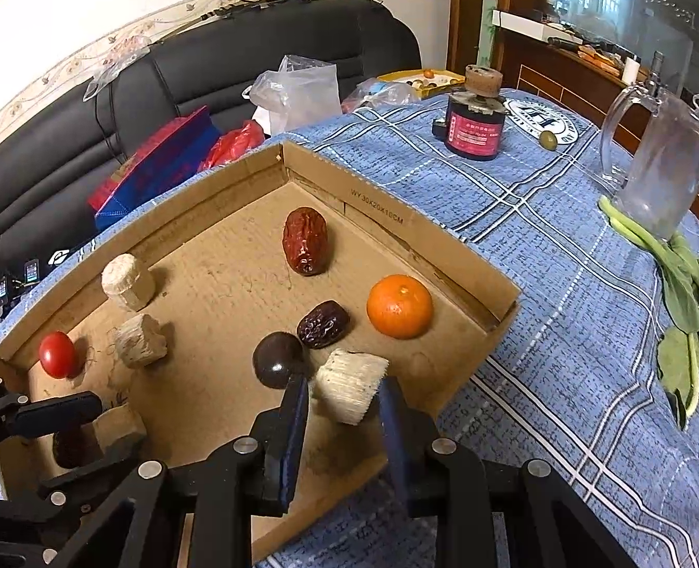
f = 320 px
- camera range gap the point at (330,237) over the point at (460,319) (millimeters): 40
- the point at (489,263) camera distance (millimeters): 142
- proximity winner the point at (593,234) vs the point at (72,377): point at (72,377)
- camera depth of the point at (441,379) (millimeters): 150
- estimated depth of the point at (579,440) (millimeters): 123
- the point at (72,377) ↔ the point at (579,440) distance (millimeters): 313
